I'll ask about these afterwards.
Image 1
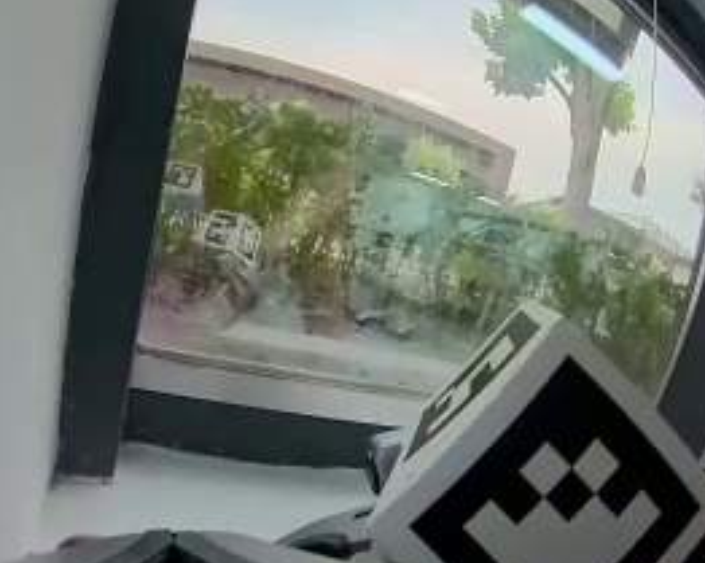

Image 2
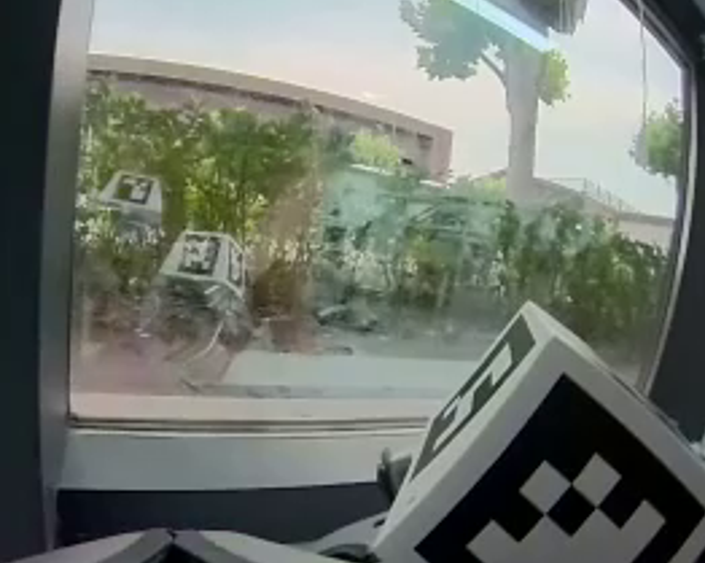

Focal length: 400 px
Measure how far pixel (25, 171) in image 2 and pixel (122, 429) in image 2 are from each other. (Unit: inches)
Around 8.3in.

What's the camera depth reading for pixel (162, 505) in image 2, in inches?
Around 7.9in.

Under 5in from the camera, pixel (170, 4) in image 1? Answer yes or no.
No.

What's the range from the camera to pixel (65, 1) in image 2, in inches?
Around 4.4in.

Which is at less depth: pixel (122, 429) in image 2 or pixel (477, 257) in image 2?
Pixel (122, 429) in image 2.

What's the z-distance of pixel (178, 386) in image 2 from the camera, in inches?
Around 11.5in.

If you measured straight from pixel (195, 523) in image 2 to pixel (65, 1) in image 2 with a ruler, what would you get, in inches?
Around 11.1in.

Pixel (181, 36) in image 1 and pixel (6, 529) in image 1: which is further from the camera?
Pixel (181, 36) in image 1.

